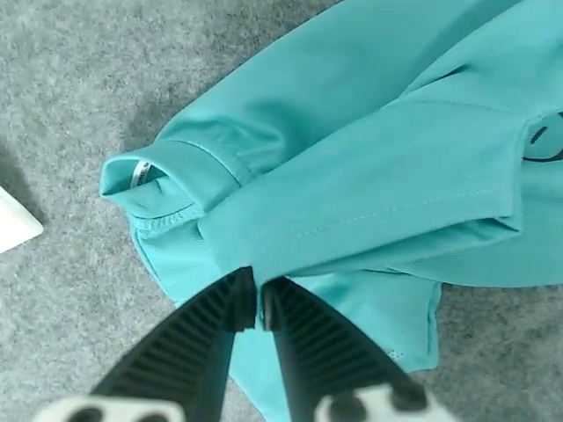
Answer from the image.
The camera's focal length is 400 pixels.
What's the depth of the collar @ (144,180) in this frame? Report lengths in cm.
~17.1 centimetres
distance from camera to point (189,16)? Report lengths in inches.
~7.0 inches
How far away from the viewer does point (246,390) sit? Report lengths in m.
~0.224 metres
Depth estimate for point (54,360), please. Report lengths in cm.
~23.0 centimetres
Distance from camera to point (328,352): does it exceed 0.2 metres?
No
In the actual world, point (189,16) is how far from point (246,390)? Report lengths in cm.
~19.5 centimetres
